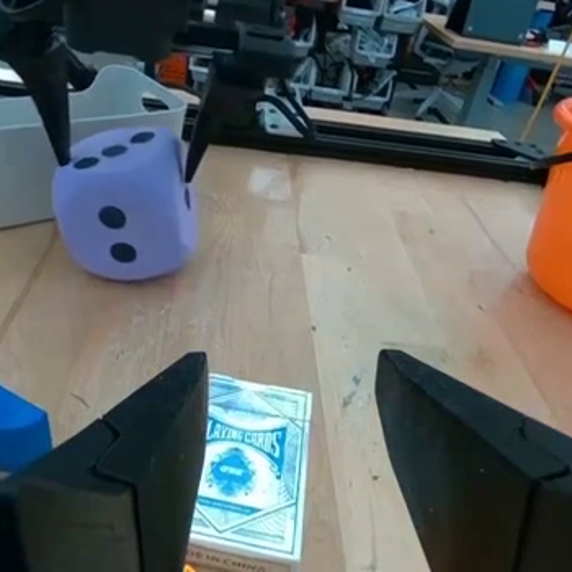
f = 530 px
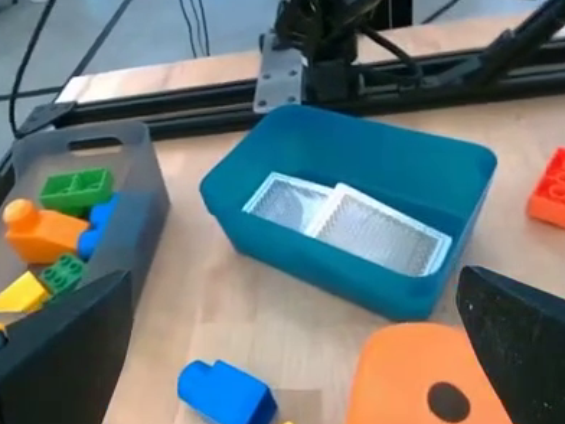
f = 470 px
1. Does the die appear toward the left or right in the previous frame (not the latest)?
Left.
